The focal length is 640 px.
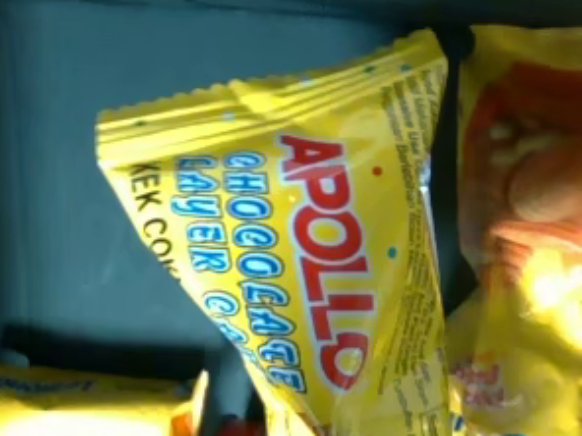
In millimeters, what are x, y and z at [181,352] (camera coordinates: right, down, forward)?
(-34, 43, 201)

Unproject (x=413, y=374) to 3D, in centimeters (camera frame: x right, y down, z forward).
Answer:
(2.1, 2.7, 10.6)

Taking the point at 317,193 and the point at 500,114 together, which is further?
the point at 500,114

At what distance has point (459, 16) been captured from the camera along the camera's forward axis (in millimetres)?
138

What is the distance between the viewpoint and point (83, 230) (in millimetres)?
197

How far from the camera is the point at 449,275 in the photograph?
17.4 cm

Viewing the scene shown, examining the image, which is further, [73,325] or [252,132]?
[73,325]

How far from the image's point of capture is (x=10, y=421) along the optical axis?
0.187 meters

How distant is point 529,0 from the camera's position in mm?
105

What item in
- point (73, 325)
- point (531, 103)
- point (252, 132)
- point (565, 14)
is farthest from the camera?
point (73, 325)

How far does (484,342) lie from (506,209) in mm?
33

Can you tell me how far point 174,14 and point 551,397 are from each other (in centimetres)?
13.7

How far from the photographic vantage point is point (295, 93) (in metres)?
0.093

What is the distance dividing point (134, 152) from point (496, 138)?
8.2 centimetres

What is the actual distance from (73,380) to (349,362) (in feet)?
0.436

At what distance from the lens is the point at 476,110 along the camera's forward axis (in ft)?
0.488

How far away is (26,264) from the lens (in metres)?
0.203

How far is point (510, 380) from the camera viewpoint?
0.457ft

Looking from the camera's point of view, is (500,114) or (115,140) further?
(500,114)

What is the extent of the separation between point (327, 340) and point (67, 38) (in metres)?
0.133

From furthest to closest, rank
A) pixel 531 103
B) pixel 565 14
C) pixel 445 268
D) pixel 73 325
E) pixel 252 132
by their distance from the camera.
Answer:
1. pixel 73 325
2. pixel 445 268
3. pixel 531 103
4. pixel 565 14
5. pixel 252 132

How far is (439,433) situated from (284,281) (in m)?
0.045

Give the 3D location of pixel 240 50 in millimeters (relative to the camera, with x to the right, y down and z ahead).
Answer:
(-13, -45, 178)
